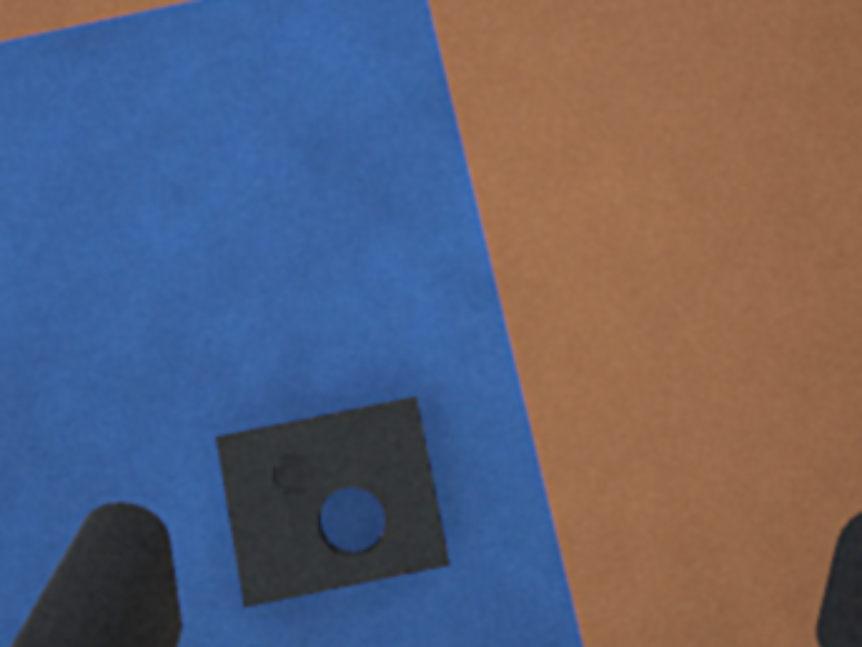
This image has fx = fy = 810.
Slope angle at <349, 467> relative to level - 0 degrees
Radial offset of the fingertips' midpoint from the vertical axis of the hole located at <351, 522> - 4 centimetres
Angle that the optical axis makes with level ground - 85 degrees
